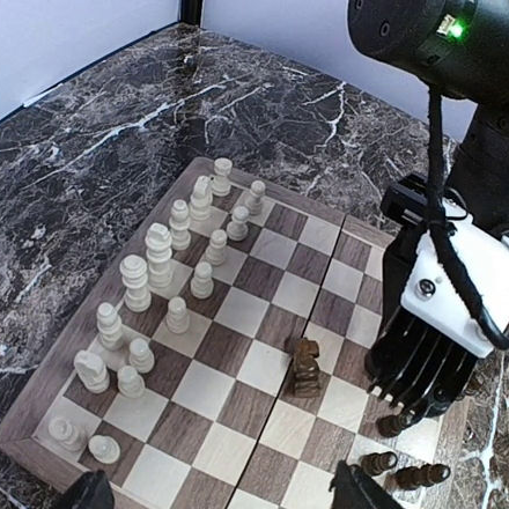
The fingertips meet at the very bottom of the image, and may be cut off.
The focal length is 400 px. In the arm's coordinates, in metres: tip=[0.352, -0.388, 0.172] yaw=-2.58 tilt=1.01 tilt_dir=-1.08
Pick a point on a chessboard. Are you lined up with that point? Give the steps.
Chessboard: pixel (225, 469)
Going straight down, the gripper lands at: (196, 502)
Offset right in the image ≈ 0.016 m
Offset up in the image ≈ 0.020 m
Image right, in the arm's axes = (cos(yaw), sin(yaw)) = (cos(-2.58), sin(-2.58)) = (-0.846, -0.533)
Image up, in the arm's axes = (-sin(yaw), cos(yaw)) = (0.533, -0.846)
Move = offset right × image right + offset up × image up = 0.016 × (-0.846, -0.533) + 0.020 × (0.533, -0.846) = (-0.003, -0.025) m
Goal = tip + move = (0.352, -0.388) + (-0.003, -0.025) = (0.349, -0.413) m
Distance to move = √((-0.003)² + (-0.025)²) = 0.025 m
Lined up (within 0.02 m)? 0.025 ≥ 0.02, so no
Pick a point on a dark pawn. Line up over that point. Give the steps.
Dark pawn: pixel (412, 477)
Going straight down, the gripper lands at: (196, 502)
Offset right in the image ≈ 0.132 m
Offset up in the image ≈ 0.005 m
Image right, in the arm's axes = (cos(yaw), sin(yaw)) = (cos(-2.58), sin(-2.58)) = (-0.846, -0.533)
Image up, in the arm's axes = (-sin(yaw), cos(yaw)) = (0.533, -0.846)
Move = offset right × image right + offset up × image up = 0.132 × (-0.846, -0.533) + 0.005 × (0.533, -0.846) = (-0.109, -0.075) m
Goal = tip + move = (0.352, -0.388) + (-0.109, -0.075) = (0.243, -0.463) m
Distance to move = √((-0.109)² + (-0.075)²) = 0.132 m
Lined up already (within 0.02 m)? 0.132 ≥ 0.02, so no
